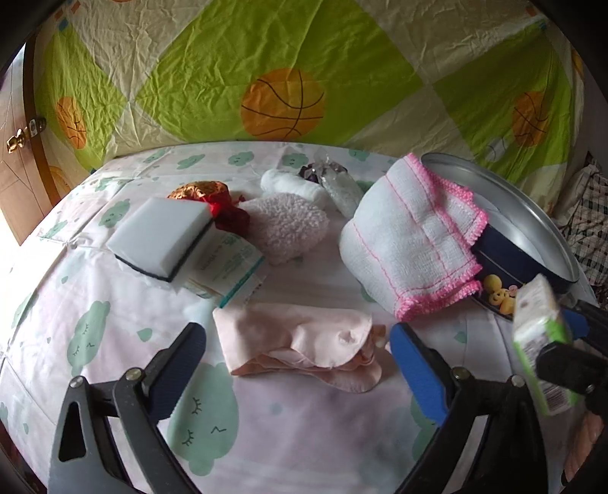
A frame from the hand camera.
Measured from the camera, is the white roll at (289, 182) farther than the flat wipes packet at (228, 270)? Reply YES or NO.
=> YES
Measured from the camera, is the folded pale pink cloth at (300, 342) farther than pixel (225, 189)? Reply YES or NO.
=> NO
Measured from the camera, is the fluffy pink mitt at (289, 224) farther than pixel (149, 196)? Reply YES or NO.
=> NO
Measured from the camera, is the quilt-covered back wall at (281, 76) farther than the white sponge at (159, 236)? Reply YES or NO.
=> YES
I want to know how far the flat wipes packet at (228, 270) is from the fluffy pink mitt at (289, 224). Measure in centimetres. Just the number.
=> 6.4
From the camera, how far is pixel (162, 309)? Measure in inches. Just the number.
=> 6.0
